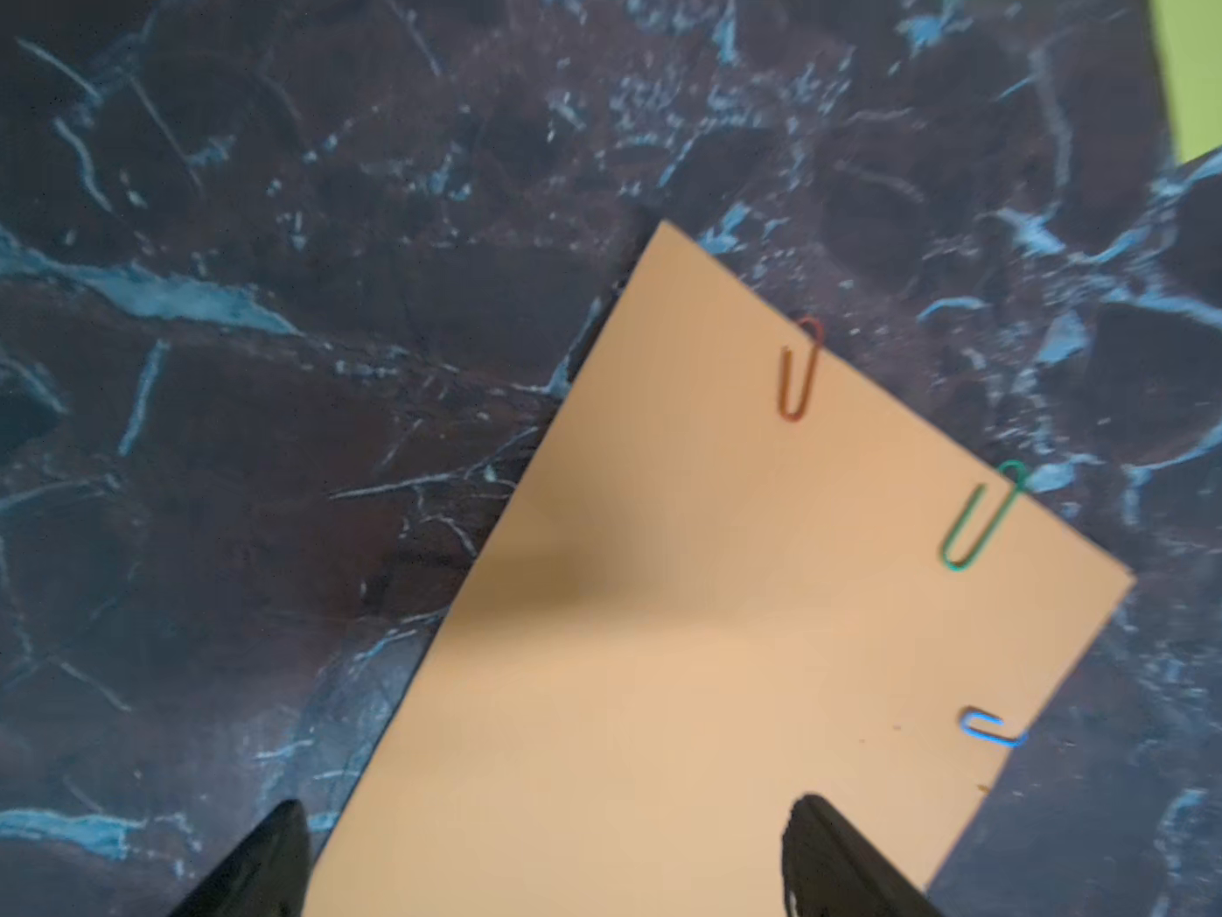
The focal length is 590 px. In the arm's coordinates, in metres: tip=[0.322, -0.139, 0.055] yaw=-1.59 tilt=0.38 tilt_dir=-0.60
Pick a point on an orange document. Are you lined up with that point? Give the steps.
Orange document: at (666, 646)
Going straight down, the gripper lands at: (514, 700)
Error right in the image ~ 0.036 m
Error up in the image ~ 0.010 m
Image right, in the arm's axes = (cos(yaw), sin(yaw)) = (cos(-1.59), sin(-1.59)) = (-0.019, -1.000)
Image up, in the arm's axes = (-sin(yaw), cos(yaw)) = (1.000, -0.019)
Move = error right * image right + error up * image up = 0.036 * (-0.019, -1.000) + 0.010 * (1.000, -0.019) = (0.009, -0.036) m
Target = tip + move = (0.322, -0.139) + (0.009, -0.036) = (0.331, -0.175) m
Distance to move = sqrt(0.009**2 + (-0.036)**2) = 0.037 m
Lined up (within 0.02 m)? 0.037 >= 0.02, so no
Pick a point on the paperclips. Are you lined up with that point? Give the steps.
Paperclips: at (802, 370)
Going straight down, the gripper lands at: (514, 700)
Error right in the image ~ 0.066 m
Error up in the image ~ 0.068 m
Image right, in the arm's axes = (cos(yaw), sin(yaw)) = (cos(-1.59), sin(-1.59)) = (-0.019, -1.000)
Image up, in the arm's axes = (-sin(yaw), cos(yaw)) = (1.000, -0.019)
Move = error right * image right + error up * image up = 0.066 * (-0.019, -1.000) + 0.068 * (1.000, -0.019) = (0.067, -0.067) m
Target = tip + move = (0.322, -0.139) + (0.067, -0.067) = (0.389, -0.206) m
Distance to move = sqrt(0.067**2 + (-0.067)**2) = 0.095 m
Lined up (within 0.02 m)? 0.095 >= 0.02, so no
